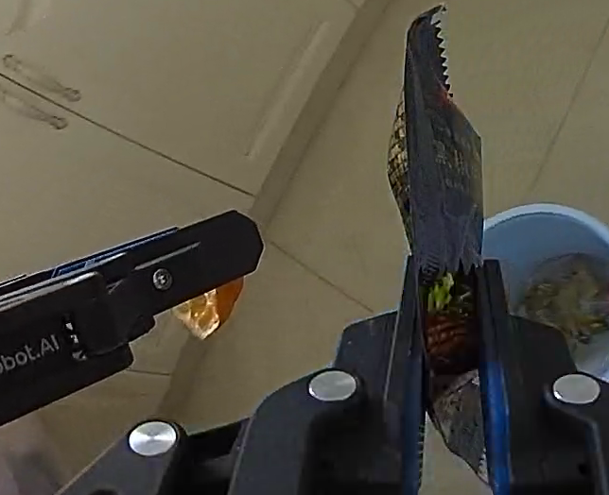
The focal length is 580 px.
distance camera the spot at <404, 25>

1.124 m

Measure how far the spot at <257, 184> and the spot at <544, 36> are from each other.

0.611 m

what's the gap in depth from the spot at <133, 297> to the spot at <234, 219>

0.038 m

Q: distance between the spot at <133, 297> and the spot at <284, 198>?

1.097 m

